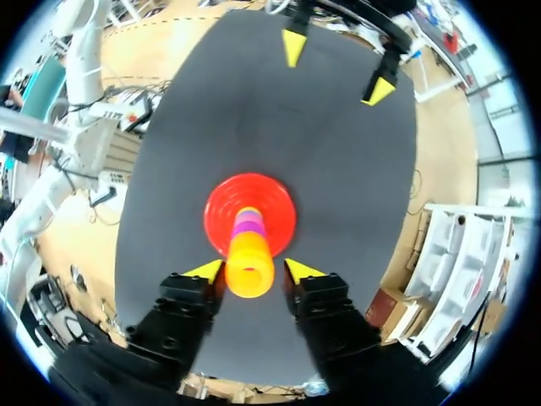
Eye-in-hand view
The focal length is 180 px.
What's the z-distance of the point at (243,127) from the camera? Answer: ~33.6 centimeters
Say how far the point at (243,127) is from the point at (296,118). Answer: ~10.8 centimeters
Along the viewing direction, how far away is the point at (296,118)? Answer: ~33.5 centimeters
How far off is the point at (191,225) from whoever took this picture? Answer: ~34.3 centimeters
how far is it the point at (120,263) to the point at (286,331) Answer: ~46.5 centimeters
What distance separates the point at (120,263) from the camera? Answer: ~34.5 centimeters
